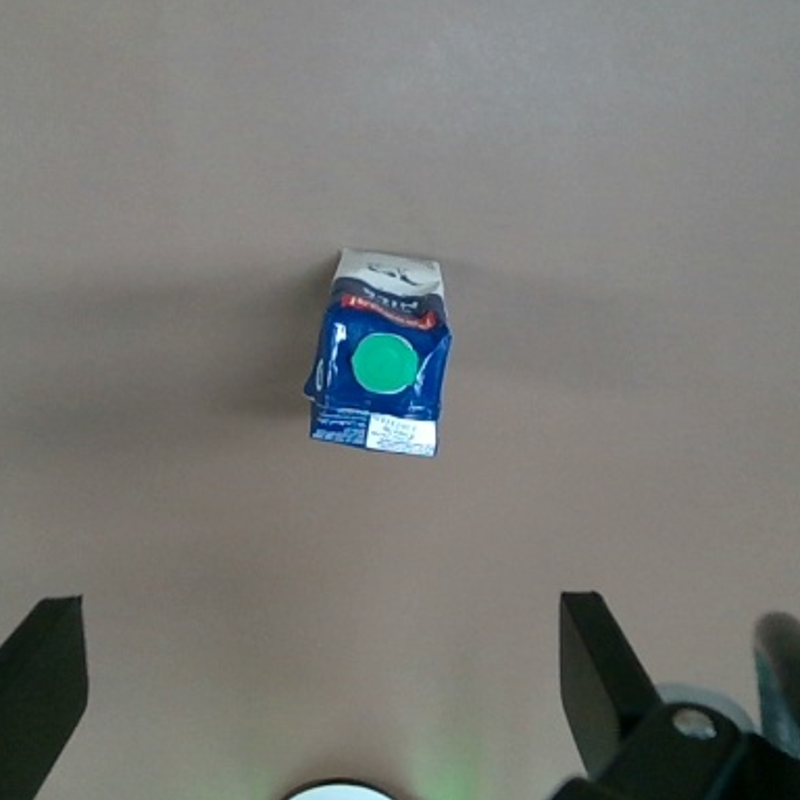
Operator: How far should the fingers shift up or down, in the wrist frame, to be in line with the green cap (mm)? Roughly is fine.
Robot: 3 mm up in the wrist view.
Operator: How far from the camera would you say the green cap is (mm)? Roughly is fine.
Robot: Estimated at 426 mm.
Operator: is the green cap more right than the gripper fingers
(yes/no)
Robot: yes
